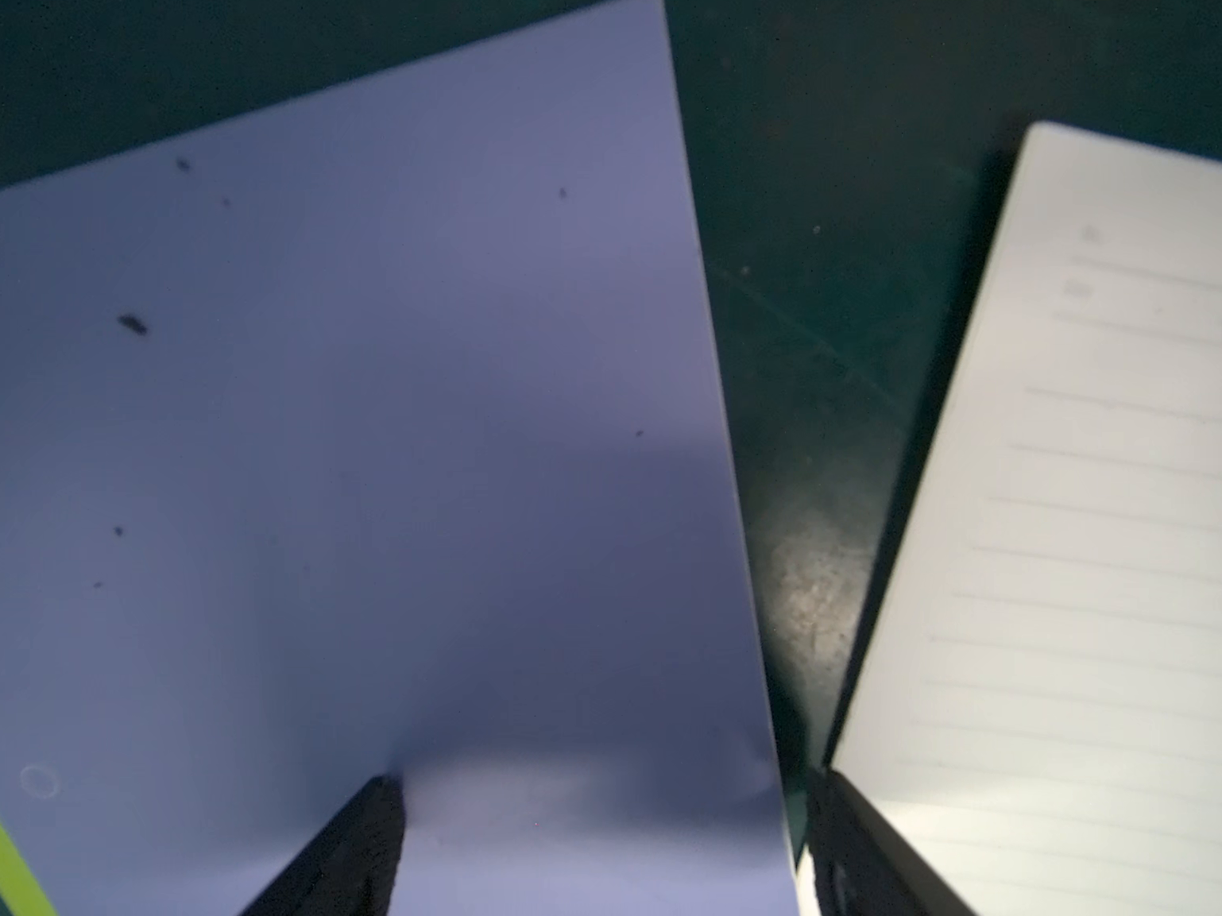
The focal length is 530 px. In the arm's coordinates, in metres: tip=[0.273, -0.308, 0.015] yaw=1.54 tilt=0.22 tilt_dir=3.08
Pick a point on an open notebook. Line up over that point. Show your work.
Open notebook: pixel (1133, 540)
Spot straight below the gripper: (607, 764)
Error right in the image ≈ 0.084 m
Error up in the image ≈ 0.042 m
Image right, in the arm's axes = (cos(yaw), sin(yaw)) = (cos(1.54), sin(1.54)) = (0.031, 1.000)
Image up, in the arm's axes = (-sin(yaw), cos(yaw)) = (-1.000, 0.031)
Move = error right × image right + error up × image up = 0.084 × (0.031, 1.000) + 0.042 × (-1.000, 0.031) = (-0.039, 0.085) m
New position = tip + move = (0.273, -0.308) + (-0.039, 0.085) = (0.234, -0.223) m
Distance to move = √((-0.039)² + 0.085²) = 0.094 m
Lined up before moving (within 0.02 m)? 0.094 ≥ 0.02, so no
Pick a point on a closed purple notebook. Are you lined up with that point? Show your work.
Closed purple notebook: pixel (347, 418)
Spot straight below the gripper: (607, 764)
Error right in the image ≈ -0.040 m
Error up in the image ≈ 0.060 m
Image right, in the arm's axes = (cos(yaw), sin(yaw)) = (cos(1.54), sin(1.54)) = (0.031, 1.000)
Image up, in the arm's axes = (-sin(yaw), cos(yaw)) = (-1.000, 0.031)
Move = error right × image right + error up × image up = -0.040 × (0.031, 1.000) + 0.060 × (-1.000, 0.031) = (-0.061, -0.038) m
New position = tip + move = (0.273, -0.308) + (-0.061, -0.038) = (0.212, -0.346) m
Distance to move = √((-0.061)² + (-0.038)²) = 0.072 m
Lined up (within 0.02 m)? 0.072 ≥ 0.02, so no
